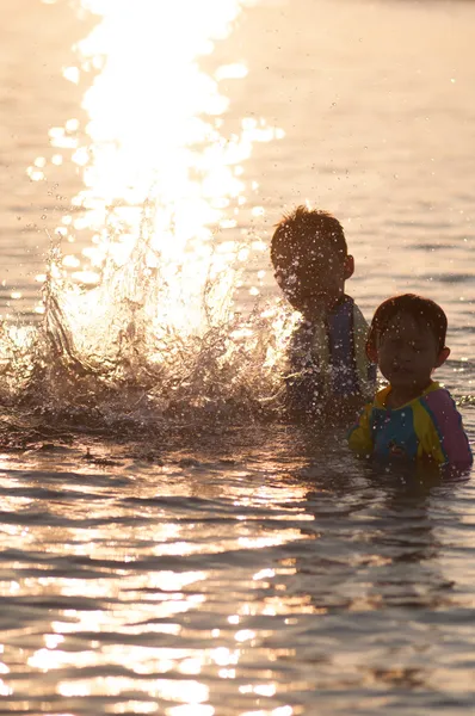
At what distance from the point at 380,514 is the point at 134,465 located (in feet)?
6.26

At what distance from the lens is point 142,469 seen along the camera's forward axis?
15891 mm

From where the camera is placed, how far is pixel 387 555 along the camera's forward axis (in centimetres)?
1332

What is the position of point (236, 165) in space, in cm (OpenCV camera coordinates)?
(-1, -207, 3425)

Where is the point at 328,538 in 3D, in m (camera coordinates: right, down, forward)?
(0.39, 0.78, 13.73)

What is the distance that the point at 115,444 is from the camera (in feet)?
55.8

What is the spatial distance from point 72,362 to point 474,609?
753 centimetres

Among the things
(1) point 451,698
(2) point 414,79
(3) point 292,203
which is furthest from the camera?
(2) point 414,79

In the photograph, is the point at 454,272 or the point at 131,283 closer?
the point at 131,283

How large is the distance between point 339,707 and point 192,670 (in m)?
0.66

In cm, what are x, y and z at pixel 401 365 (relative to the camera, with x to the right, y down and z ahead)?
(80, 4, 1555)

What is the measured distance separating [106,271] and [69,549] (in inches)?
318

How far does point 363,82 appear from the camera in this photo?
154 ft

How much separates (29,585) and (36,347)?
733 cm

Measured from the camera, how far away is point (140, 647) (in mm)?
11172

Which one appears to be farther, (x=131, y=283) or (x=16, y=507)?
(x=131, y=283)

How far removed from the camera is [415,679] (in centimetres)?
1082

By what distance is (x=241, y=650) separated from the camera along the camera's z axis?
36.6 feet

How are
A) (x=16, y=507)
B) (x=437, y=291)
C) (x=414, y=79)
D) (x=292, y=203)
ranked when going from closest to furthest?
(x=16, y=507)
(x=437, y=291)
(x=292, y=203)
(x=414, y=79)

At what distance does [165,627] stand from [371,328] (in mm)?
4805

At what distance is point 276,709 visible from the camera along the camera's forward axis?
10344 millimetres

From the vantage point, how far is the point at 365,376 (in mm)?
18500

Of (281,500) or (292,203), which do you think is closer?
(281,500)
